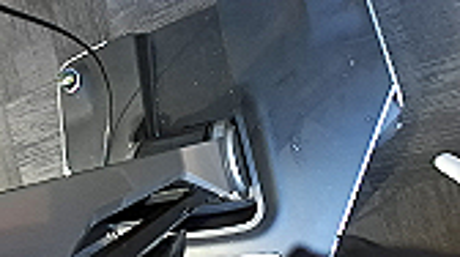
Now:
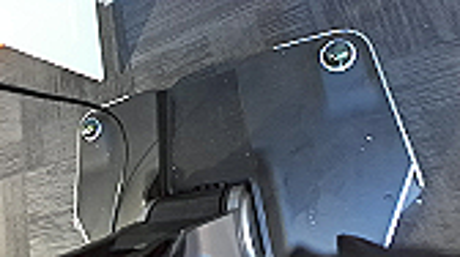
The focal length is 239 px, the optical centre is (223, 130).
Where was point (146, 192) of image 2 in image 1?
[132, 135]
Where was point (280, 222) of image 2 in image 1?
[266, 152]
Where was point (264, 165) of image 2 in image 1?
[248, 99]
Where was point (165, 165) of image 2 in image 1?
[151, 111]
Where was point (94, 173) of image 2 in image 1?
[79, 124]
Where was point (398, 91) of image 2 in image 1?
[386, 26]
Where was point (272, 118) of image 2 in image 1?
[255, 52]
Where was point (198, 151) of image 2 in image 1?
[183, 94]
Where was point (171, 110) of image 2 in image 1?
[152, 55]
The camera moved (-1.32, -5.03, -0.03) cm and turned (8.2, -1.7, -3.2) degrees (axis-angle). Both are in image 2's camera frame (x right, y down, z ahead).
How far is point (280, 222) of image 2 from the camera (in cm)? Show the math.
Match in image 1: (266, 152)
Lens distortion: small
Without the rotation = (266, 152) rotated by (-8.2, 1.7, 3.2) degrees = (272, 190)
Parallax in y = 190 - 222 = -32 px
Pixels from centre = 190 - 130 = 60 px
Depth = (focal length * move down - pixels from centre * move ahead) / parallax = (239 * (-5.03) - 60 * (-0.03)) / (-32) = (-1202.17 - (-1.8)) / (-32) = -1200.37 / (-32) = 37.5 cm
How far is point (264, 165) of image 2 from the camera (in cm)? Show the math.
Match in image 1: (248, 99)
Lens distortion: small
Without the rotation = (248, 99) rotated by (-8.2, 1.7, 3.2) degrees = (256, 135)
Parallax in y = 135 - 165 = -30 px
Pixels from centre = 135 - 130 = 5 px
Depth = (focal length * move down - pixels from centre * move ahead) / parallax = (239 * (-5.03) - 5 * (-0.03)) / (-30) = (-1202.17 - (-0.15)) / (-30) = -1202.02 / (-30) = 40.1 cm
